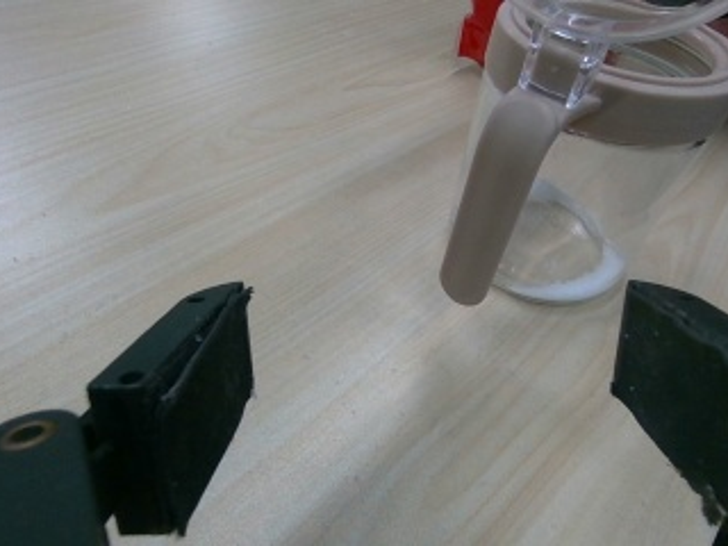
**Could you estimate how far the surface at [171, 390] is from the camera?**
The surface at [171, 390] sits about 0.07m away.

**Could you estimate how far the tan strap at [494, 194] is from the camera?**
The tan strap at [494, 194] sits about 0.13m away.

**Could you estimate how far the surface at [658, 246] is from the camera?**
The surface at [658, 246] sits about 0.22m away.

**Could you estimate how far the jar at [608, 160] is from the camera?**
The jar at [608, 160] sits about 0.15m away.

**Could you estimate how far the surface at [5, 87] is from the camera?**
The surface at [5, 87] sits about 0.27m away.

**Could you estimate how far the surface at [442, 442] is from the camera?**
The surface at [442, 442] sits about 0.15m away.

